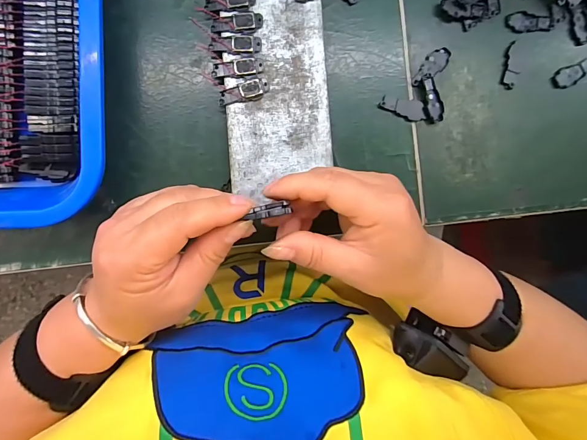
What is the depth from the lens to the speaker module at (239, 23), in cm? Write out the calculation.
Opposite edges: (210, 26), (263, 20)
Real span across the view ≈ 4.0 cm
Span in pixels = √((263 − 210)² + (26 − 20)²) = 53 px
Focal length ≈ 350 px
Distance = focal length × real span ÷ span in pixels = 350 × 4.0 ÷ 53 = 26.4 cm
